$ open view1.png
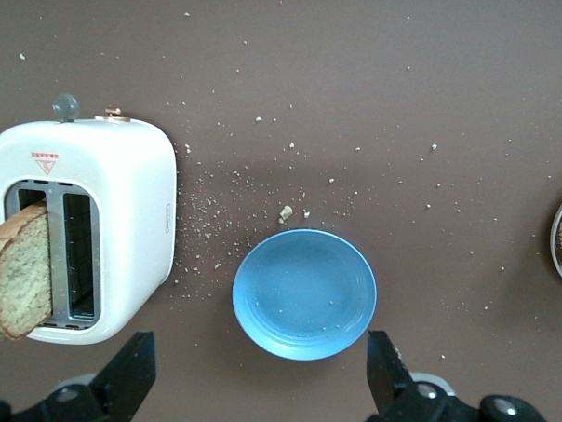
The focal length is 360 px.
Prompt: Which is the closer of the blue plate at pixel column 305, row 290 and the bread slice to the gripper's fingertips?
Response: the bread slice

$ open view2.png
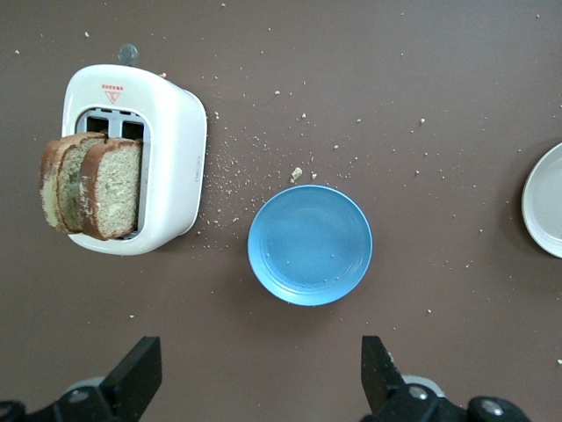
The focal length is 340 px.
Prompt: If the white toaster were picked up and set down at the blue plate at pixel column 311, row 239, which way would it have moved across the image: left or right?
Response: right

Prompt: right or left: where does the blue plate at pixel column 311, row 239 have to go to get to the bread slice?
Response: left

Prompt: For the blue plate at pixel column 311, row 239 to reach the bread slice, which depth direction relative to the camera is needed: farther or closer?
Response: closer

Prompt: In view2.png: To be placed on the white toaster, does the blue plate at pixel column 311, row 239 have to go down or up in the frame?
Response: up

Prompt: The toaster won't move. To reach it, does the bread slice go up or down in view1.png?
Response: up

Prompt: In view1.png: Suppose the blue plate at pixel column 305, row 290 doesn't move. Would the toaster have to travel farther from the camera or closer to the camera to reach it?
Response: farther

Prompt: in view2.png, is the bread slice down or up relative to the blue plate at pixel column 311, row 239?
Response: up

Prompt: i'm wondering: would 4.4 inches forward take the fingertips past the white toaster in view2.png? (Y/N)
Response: N

